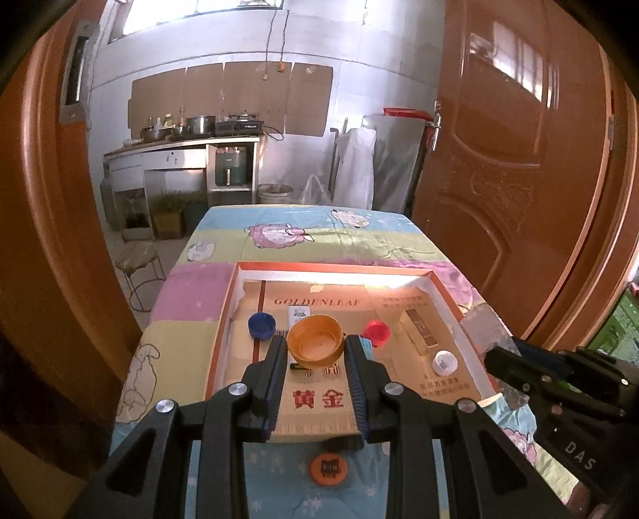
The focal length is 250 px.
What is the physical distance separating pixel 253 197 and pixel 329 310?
152.3 centimetres

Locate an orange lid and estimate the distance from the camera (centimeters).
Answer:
(315, 339), 12.7 centimeters

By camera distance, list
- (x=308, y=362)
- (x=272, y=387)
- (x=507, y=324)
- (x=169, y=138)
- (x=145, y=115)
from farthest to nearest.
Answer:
(x=145, y=115) > (x=169, y=138) > (x=507, y=324) > (x=308, y=362) > (x=272, y=387)

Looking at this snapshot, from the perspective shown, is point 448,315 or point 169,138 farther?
point 169,138

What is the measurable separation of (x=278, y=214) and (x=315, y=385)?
0.424 metres

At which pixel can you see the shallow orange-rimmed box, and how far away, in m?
[224, 319], 0.247 m

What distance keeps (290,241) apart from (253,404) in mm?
396

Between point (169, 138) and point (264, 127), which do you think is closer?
point (169, 138)

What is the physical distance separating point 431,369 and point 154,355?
31.1cm

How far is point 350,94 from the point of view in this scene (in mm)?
1616

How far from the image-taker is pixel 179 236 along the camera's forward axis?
163.8 centimetres

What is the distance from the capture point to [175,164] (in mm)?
1311

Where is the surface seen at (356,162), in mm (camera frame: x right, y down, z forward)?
(230, -687, 1314)

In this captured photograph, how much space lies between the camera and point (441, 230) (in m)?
0.904

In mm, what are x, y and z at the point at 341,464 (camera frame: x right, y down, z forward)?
(19, 148, 154)

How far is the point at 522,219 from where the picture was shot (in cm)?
48.2

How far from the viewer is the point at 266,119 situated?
5.425ft

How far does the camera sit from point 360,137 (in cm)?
122.2

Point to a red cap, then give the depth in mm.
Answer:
[376, 332], 268 mm

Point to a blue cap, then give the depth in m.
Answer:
[262, 324], 0.255 m

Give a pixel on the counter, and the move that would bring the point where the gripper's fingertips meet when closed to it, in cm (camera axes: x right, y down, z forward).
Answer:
[191,288], offset (-17.6, -2.2, 18.3)

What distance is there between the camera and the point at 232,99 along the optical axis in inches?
58.83
